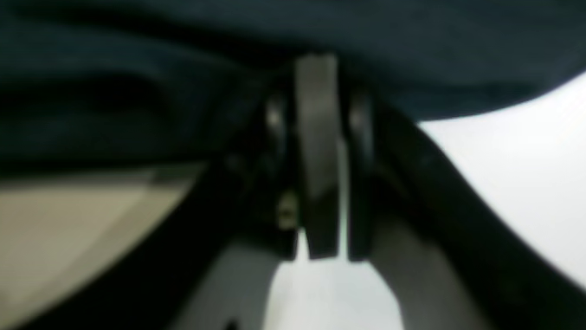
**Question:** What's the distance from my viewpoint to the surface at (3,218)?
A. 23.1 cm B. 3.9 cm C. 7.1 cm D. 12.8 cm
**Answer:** D

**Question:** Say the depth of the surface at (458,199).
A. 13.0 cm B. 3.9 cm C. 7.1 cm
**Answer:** C

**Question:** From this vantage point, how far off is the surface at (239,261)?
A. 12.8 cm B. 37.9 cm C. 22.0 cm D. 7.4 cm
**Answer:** D

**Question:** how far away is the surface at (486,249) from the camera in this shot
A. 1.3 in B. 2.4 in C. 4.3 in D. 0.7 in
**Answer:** B

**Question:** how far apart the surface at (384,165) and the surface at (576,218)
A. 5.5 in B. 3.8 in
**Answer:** B

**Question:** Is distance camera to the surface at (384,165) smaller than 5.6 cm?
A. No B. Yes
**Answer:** A

